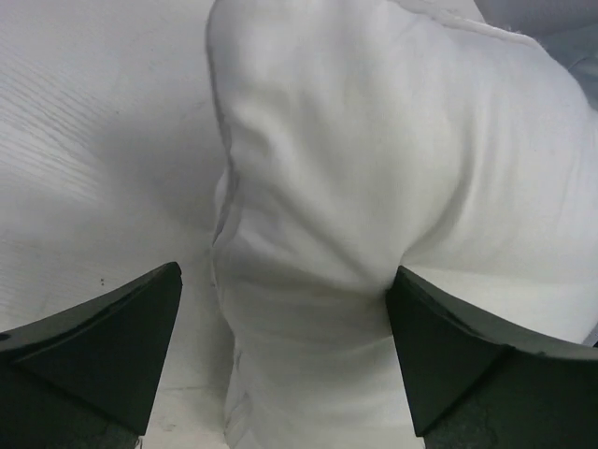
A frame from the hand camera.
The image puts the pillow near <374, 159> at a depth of 13 cm.
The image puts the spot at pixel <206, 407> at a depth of 32 cm.
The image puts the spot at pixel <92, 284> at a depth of 25 cm.
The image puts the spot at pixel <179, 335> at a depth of 30 cm.
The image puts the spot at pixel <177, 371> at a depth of 30 cm.
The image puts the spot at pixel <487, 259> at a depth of 16 cm.
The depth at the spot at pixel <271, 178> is 12 cm.
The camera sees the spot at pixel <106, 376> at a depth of 9 cm.
